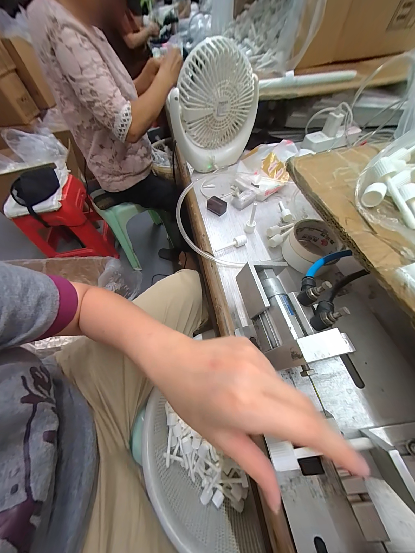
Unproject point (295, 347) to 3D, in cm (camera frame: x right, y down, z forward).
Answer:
(8.0, 6.5, 16.8)

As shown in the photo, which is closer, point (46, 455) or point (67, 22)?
point (46, 455)

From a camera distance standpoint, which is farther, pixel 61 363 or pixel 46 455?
pixel 61 363

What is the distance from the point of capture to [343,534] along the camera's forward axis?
153mm

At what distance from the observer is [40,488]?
0.17m

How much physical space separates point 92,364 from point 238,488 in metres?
0.38

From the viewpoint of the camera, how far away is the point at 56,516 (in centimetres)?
20.8

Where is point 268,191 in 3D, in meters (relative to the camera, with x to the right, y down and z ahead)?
(0.136, -0.189, 0.409)

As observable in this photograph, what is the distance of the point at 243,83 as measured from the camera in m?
0.38

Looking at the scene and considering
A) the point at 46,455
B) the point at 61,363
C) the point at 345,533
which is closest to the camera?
the point at 345,533

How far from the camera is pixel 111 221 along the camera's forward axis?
0.94m

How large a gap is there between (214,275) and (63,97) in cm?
73.0

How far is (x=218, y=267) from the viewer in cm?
33.5

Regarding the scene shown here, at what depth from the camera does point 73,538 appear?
0.710 feet

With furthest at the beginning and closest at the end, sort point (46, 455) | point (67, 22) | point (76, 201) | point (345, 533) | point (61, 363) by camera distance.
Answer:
point (76, 201)
point (67, 22)
point (61, 363)
point (46, 455)
point (345, 533)

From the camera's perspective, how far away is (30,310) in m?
0.19

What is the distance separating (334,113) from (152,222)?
117.6 cm

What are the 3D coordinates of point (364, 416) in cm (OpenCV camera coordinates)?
(15.2, 13.5, 17.7)

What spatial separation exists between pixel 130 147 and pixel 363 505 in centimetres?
95.4

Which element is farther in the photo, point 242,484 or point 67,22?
point 67,22

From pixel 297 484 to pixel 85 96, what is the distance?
2.828ft

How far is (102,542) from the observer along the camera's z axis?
9.38 inches

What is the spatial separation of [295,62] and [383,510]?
81.3cm
